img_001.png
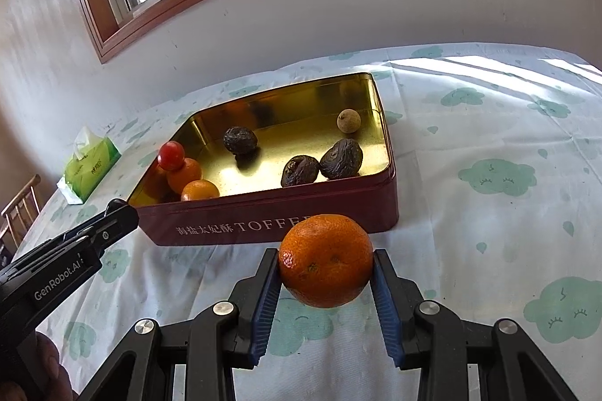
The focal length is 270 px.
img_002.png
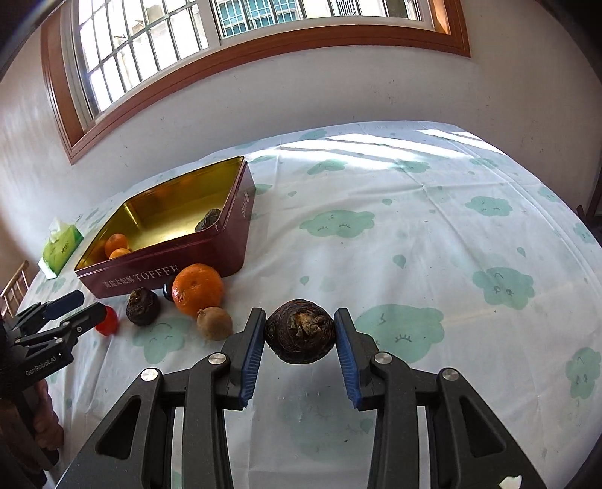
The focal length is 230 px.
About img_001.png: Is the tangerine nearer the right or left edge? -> Left
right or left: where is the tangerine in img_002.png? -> Left
